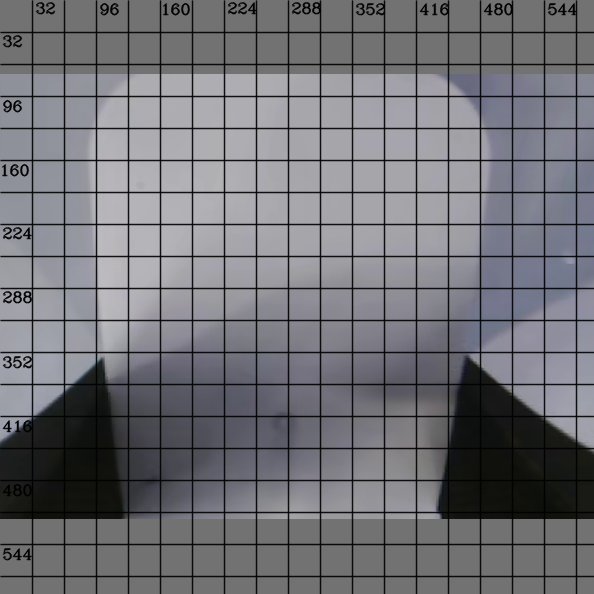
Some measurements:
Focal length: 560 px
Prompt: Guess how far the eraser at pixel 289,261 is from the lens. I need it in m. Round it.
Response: around 0.09m

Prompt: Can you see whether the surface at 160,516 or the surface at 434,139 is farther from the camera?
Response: the surface at 160,516

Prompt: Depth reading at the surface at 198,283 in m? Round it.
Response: around 0.09m

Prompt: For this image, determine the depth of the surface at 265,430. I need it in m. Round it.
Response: around 0.10m

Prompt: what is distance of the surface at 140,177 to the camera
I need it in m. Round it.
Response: around 0.08m

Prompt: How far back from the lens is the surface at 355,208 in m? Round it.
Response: around 0.09m

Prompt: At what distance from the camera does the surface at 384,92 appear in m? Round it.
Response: around 0.08m

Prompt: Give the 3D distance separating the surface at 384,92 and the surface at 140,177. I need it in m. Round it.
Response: around 0.04m

